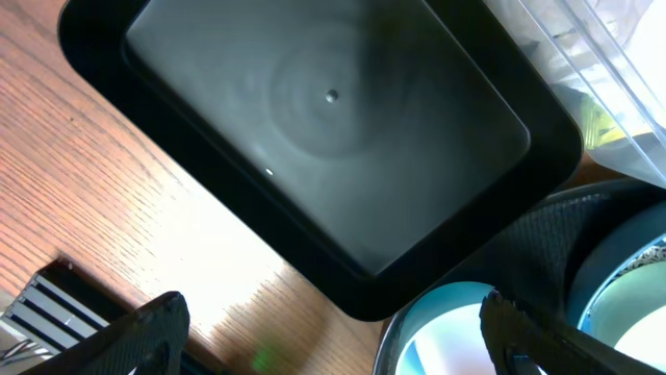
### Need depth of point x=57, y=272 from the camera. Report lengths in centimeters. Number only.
26.4

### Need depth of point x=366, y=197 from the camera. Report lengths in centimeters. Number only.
25.2

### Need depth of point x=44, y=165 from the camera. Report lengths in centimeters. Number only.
25.0

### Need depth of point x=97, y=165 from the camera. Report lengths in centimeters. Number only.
24.9

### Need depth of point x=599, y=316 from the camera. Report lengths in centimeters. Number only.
24.3

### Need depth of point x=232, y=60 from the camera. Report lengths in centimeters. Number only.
22.6

